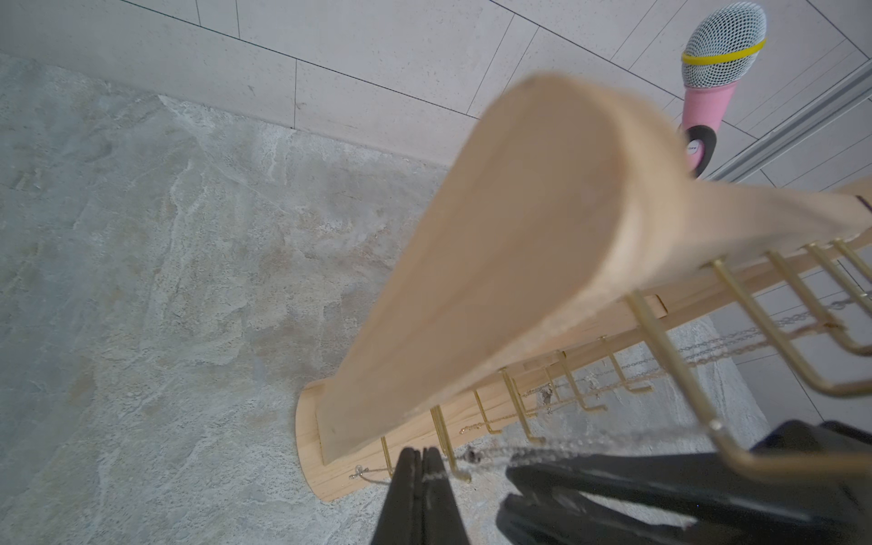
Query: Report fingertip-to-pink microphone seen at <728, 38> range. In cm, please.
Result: 36.0
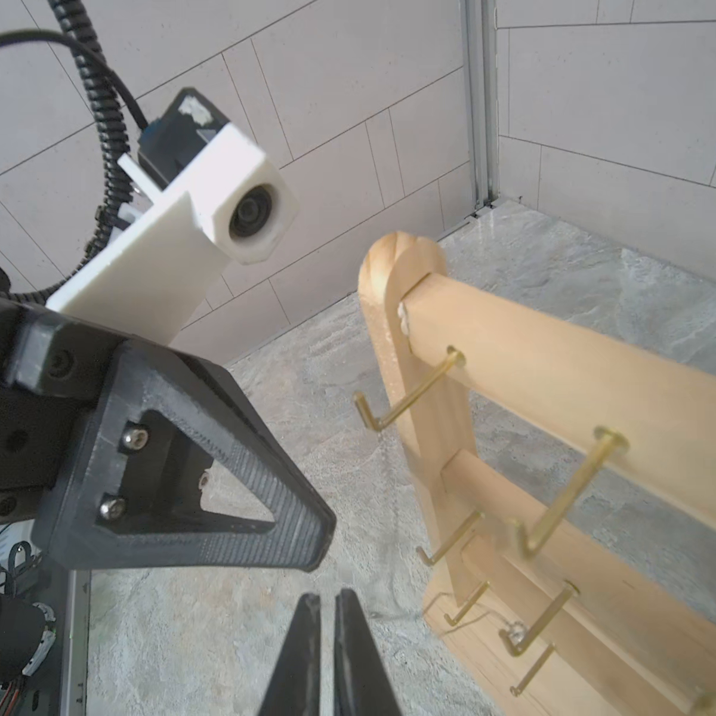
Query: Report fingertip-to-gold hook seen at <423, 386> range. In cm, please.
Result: 6.0
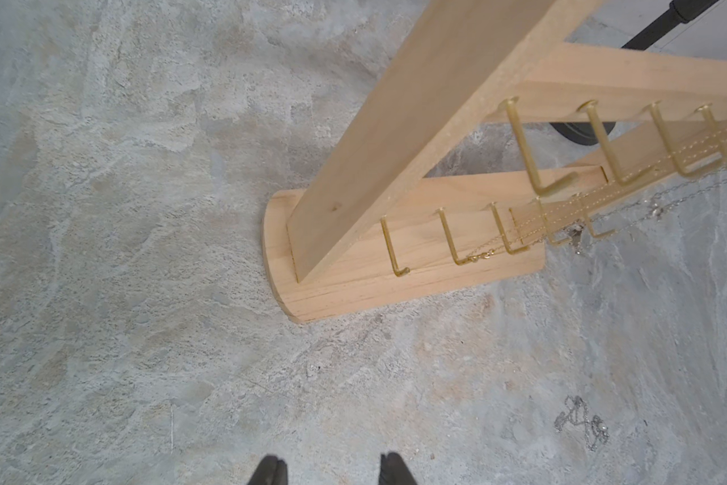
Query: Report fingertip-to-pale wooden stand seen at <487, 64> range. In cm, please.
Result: 10.1
